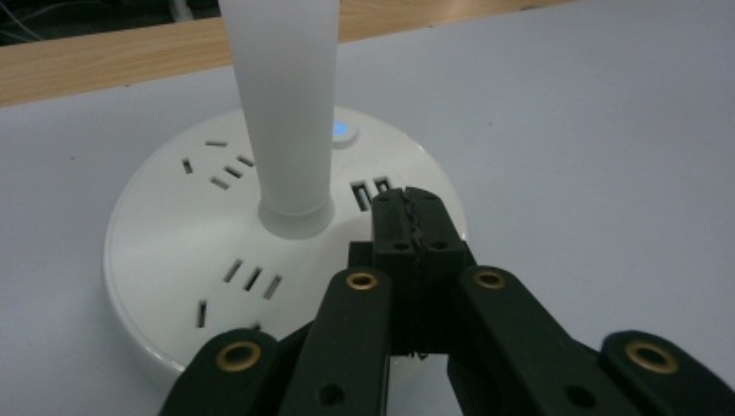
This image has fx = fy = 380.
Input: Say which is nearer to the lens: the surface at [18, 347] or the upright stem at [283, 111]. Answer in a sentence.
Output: The upright stem at [283, 111] is in front.
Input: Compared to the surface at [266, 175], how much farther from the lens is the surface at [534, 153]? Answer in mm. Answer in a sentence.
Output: I'd say 97 mm.
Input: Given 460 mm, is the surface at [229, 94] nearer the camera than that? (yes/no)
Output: yes
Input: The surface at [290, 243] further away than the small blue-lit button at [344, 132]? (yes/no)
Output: no
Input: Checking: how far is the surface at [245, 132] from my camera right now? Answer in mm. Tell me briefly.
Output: Maybe 143 mm.
